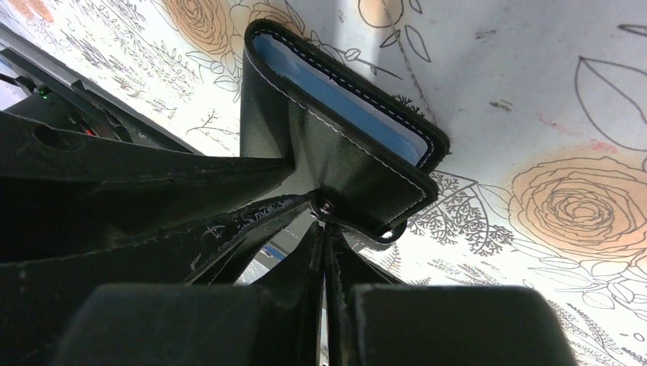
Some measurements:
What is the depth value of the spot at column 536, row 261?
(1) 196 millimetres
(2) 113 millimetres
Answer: (2)
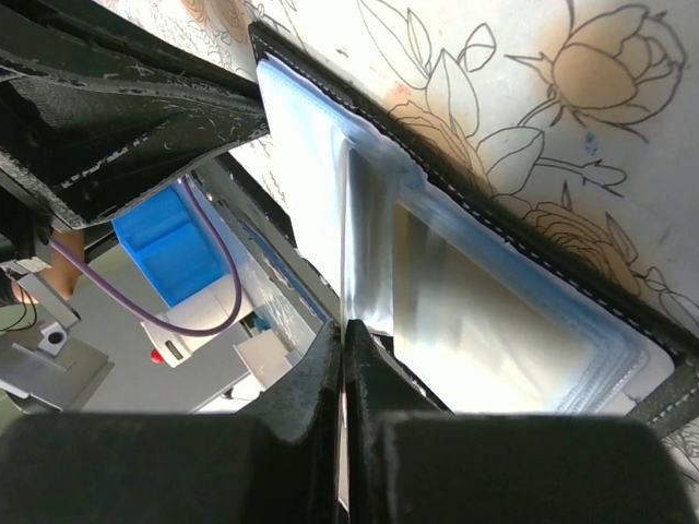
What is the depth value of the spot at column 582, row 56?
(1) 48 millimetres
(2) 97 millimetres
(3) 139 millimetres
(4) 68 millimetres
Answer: (4)
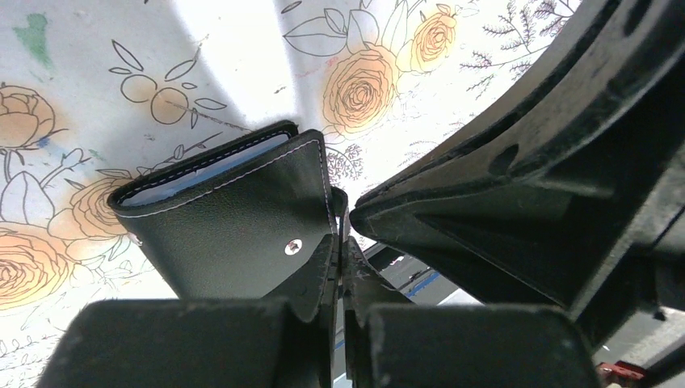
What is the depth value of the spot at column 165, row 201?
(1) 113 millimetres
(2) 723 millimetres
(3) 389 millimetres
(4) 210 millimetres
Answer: (1)
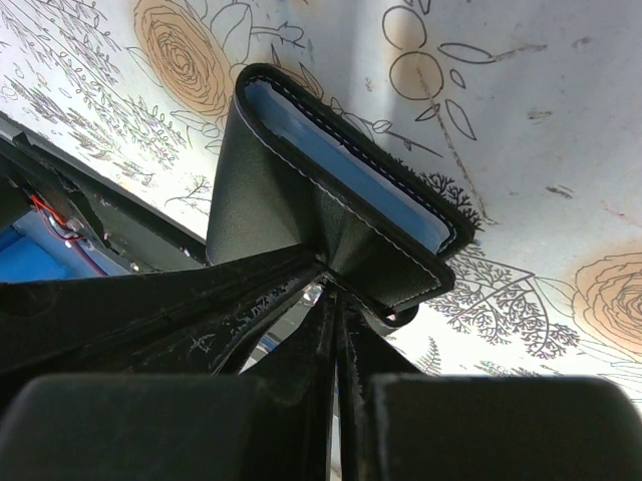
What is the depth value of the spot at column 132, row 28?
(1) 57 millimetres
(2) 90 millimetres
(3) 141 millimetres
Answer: (3)
